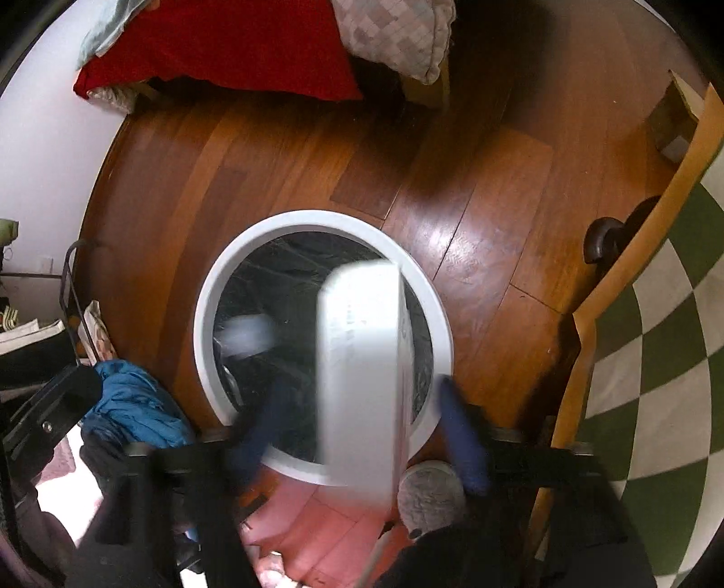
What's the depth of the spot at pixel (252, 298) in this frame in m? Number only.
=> 0.289
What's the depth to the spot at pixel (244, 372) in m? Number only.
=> 0.281
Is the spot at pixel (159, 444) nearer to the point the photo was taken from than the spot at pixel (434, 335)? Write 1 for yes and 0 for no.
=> 0
